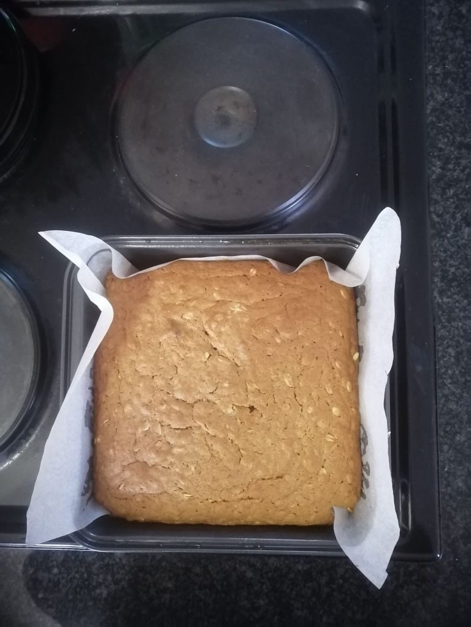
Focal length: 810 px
Teleop here, how wide is the creased baking paper so I can set the jaws? [millimetres] Digits only. -> 246
How distant is the baking tin at (x=76, y=345) from the creased baking paper at (x=375, y=365)? [millimetres] Digits only. -> 223
Hey, how wide's the baking tin? [millimetres] Digits only. -> 236
will need to grip the circular burner outline at (x=282, y=207), how wide is it
[millimetres] Digits only. -> 183
Depth of the baking tin from the viewer? [millimetres] Digits only. -> 610
What distance separates the circular burner outline at (x=282, y=207) from the camera? [millimetres] Digits only. -> 655
